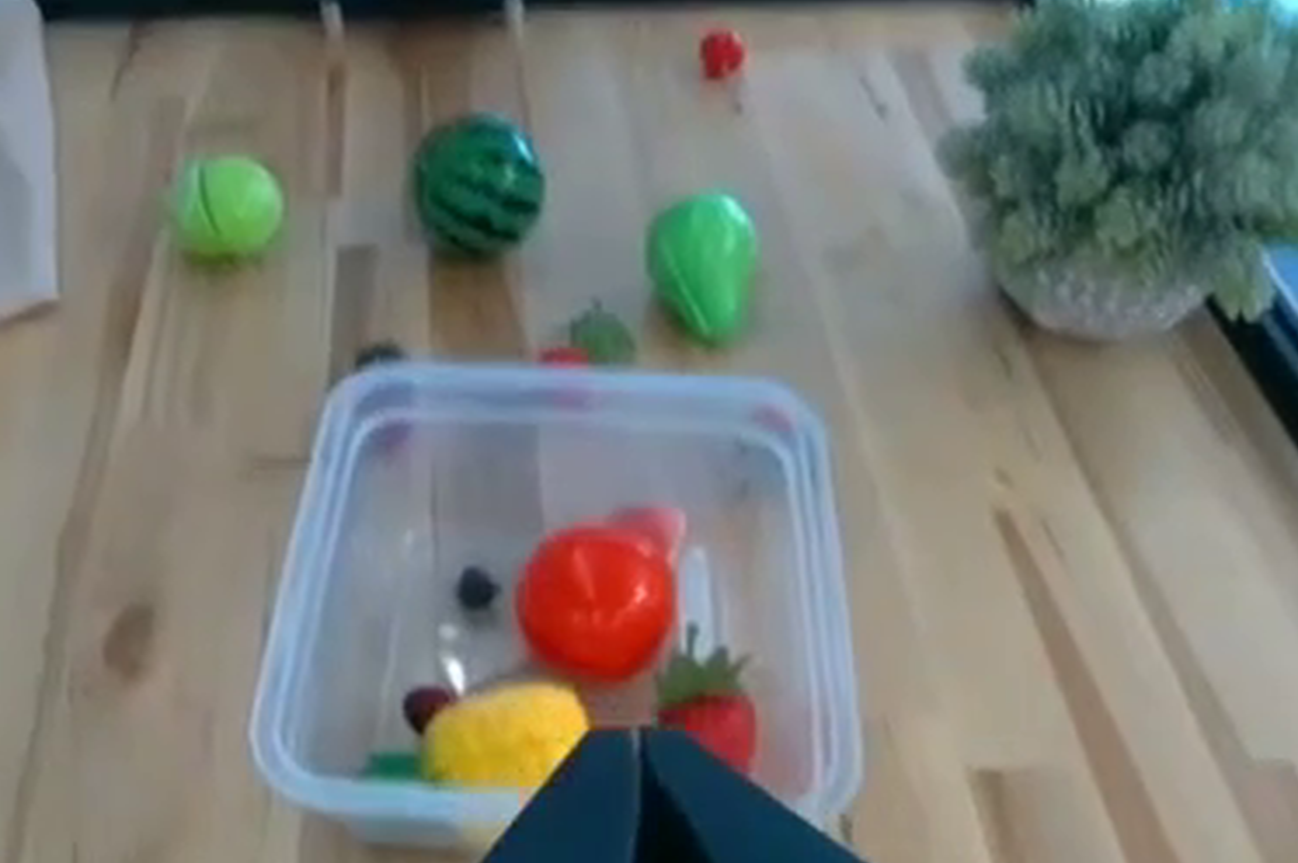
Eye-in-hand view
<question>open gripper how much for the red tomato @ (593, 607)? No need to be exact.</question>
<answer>5 cm</answer>
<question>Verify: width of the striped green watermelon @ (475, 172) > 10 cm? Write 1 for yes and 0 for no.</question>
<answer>0</answer>
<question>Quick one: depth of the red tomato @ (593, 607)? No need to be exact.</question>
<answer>37 cm</answer>
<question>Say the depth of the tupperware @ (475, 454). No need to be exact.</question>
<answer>42 cm</answer>
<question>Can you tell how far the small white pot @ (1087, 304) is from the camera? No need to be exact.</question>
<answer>48 cm</answer>
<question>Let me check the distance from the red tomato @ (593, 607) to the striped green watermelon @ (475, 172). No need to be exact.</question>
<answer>23 cm</answer>
